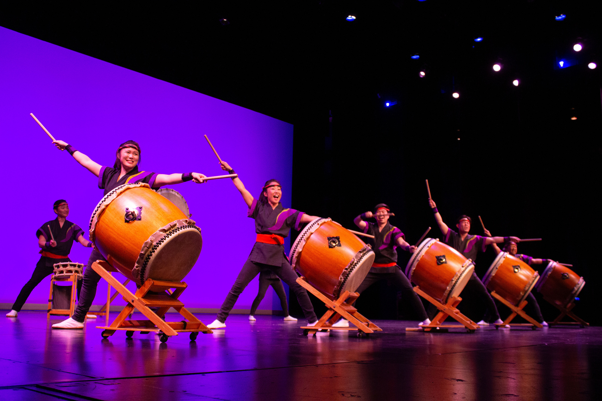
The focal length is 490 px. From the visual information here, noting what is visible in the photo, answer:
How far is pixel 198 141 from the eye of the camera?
21.6 feet

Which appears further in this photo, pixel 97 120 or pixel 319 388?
pixel 97 120

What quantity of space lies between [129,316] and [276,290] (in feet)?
7.51

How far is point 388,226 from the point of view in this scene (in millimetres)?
4656

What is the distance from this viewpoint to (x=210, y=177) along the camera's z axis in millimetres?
2719

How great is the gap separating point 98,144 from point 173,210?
366 cm

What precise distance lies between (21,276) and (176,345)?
369 cm

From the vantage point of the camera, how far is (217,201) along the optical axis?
6727 mm

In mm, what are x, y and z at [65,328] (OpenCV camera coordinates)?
(-1416, 772, 2965)

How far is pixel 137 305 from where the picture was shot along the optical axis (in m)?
2.42

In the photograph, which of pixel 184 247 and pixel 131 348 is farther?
pixel 184 247

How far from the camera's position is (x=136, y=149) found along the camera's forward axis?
293 cm

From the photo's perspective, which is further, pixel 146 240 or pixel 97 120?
pixel 97 120

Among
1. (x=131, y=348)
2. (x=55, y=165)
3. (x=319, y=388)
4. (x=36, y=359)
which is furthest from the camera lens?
(x=55, y=165)

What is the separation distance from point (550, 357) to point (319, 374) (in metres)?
1.33

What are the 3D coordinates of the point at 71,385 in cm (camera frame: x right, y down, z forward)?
(-53, 43, 114)

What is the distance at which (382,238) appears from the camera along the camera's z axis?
181 inches

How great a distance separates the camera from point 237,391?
118 centimetres

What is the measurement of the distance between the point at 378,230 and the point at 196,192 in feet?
9.31

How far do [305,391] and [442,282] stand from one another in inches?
134

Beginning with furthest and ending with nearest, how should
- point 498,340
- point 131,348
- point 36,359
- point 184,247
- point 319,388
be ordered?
point 498,340, point 184,247, point 131,348, point 36,359, point 319,388

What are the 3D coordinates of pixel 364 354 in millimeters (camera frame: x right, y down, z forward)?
(276, 670, 2143)

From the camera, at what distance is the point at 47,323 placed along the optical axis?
11.5 ft
